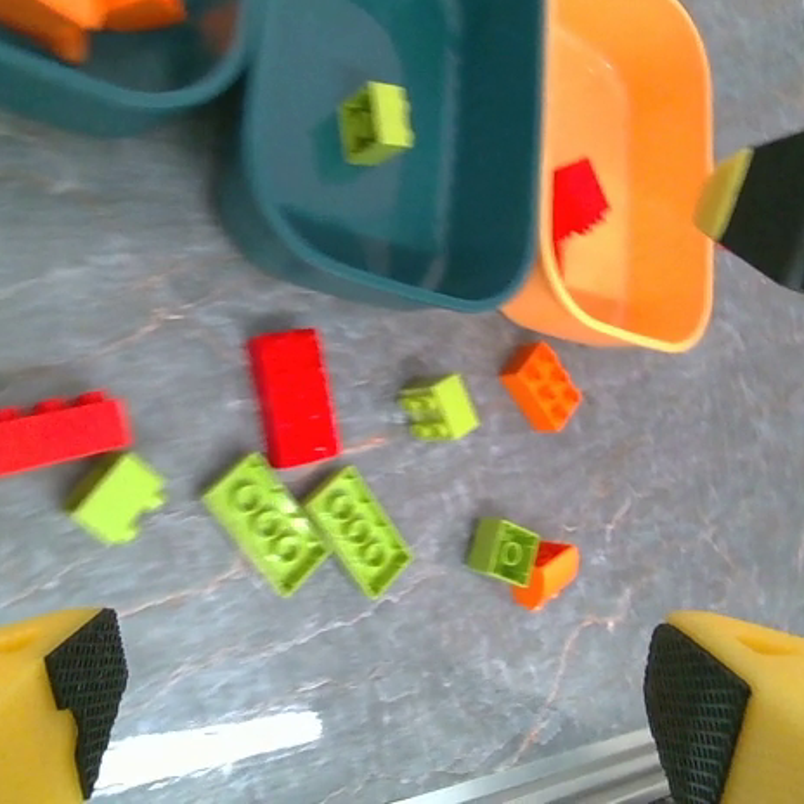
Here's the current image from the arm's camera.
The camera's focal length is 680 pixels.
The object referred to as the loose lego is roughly 6.2cm long.
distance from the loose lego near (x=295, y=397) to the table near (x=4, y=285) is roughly 13.1cm
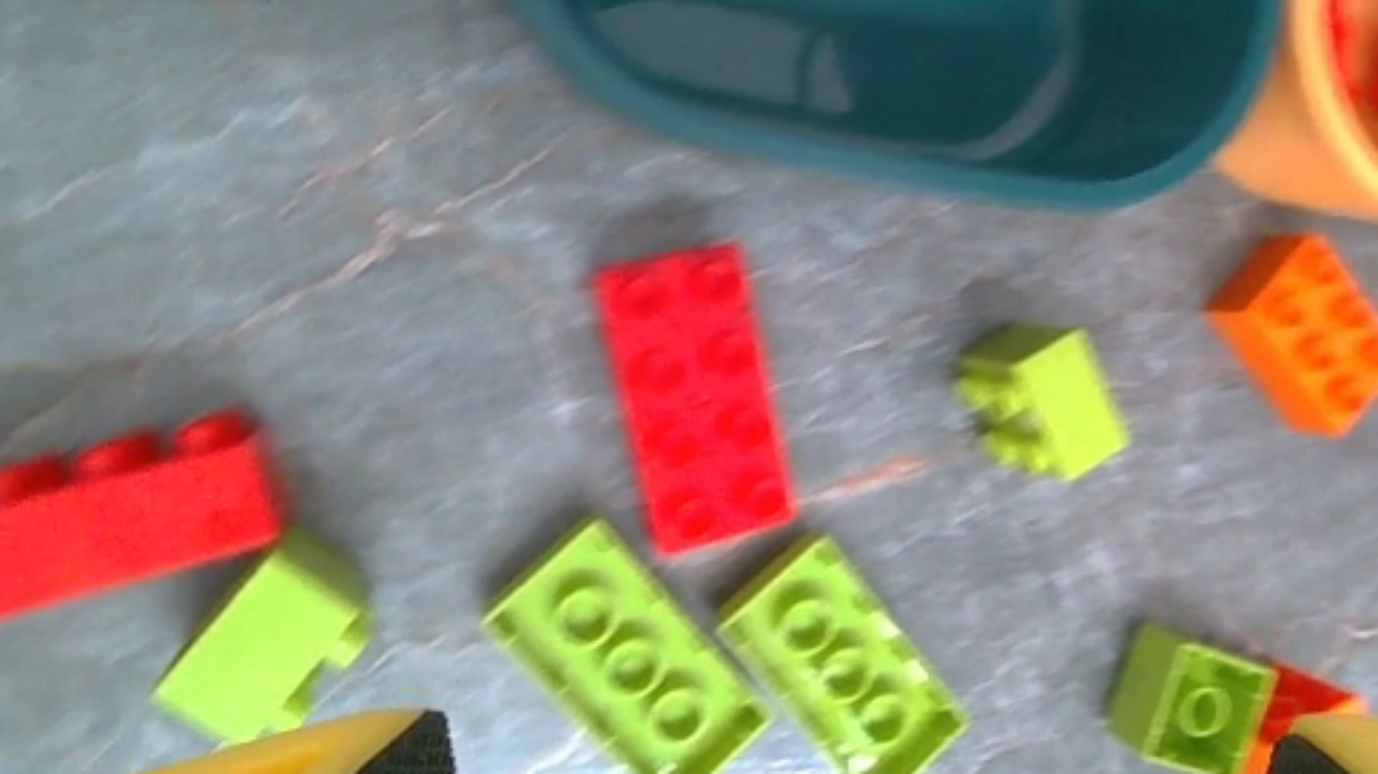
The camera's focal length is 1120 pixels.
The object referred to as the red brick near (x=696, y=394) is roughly 6.3cm long.
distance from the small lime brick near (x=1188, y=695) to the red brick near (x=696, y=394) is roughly 15.3cm
